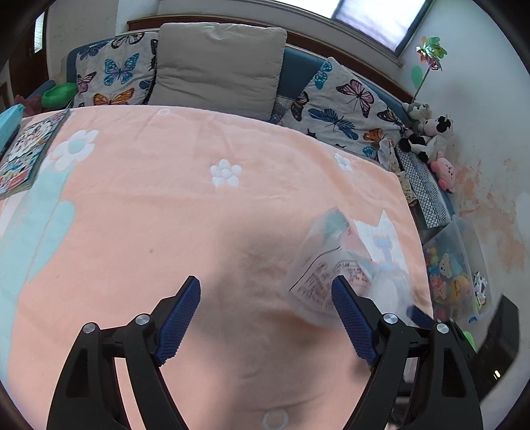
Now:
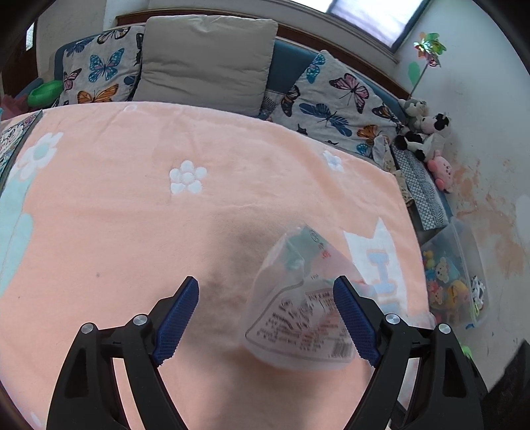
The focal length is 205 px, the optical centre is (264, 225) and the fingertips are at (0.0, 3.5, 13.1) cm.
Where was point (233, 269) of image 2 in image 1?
[269, 245]
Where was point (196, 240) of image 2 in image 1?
[237, 222]
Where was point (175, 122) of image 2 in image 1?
[208, 126]
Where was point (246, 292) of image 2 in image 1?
[281, 263]
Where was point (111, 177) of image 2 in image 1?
[157, 170]
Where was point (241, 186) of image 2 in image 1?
[270, 181]
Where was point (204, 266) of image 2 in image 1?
[245, 242]
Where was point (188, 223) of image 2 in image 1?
[230, 209]
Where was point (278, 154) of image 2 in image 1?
[297, 156]
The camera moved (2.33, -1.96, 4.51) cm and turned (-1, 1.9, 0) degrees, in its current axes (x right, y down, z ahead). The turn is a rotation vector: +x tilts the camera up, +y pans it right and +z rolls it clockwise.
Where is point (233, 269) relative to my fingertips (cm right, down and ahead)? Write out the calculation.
Match in image 1: (269, 245)
Lens distortion: small
Without the rotation = (269, 245) rotated by (1, -1.9, 0) degrees = (262, 241)
Shift in x = 262 - 233 = 29 px
Pixels from centre = 262 - 264 = -2 px
Depth = (focal length · move right - pixels from centre · move ahead) / shift = (205 · 2.33 - (-2) · 4.51) / 29 = (477.65 - (-9.02)) / 29 = 486.67 / 29 = 16.8 cm
Right of the camera = (x - centre x) · depth / focal length = (233 - 264) · 16.8 / 205 = -2.5 cm
Down from the camera = (y - centre y) · depth / focal length = (269 - 225) · 16.8 / 205 = 3.6 cm
Offset = (right, down, depth) - fingertips = (-2.5, 3.6, 16.8) - (0.0, 3.5, 13.1) = (-2.5, 0.1, 3.7) cm
Between the fingers? no
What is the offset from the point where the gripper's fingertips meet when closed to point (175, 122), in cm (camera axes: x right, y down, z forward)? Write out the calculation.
Match in image 1: (208, 126)
Lens distortion: too large to triangulate
Estimated depth ≈ 22.5 cm
Right of the camera ≈ -11.7 cm
Down from the camera ≈ -13.5 cm
Offset = (right, down, depth) - fingertips = (-11.7, -13.5, 22.5) - (0.0, 3.5, 13.1) = (-11.7, -17.0, 9.4) cm
Between the fingers? no
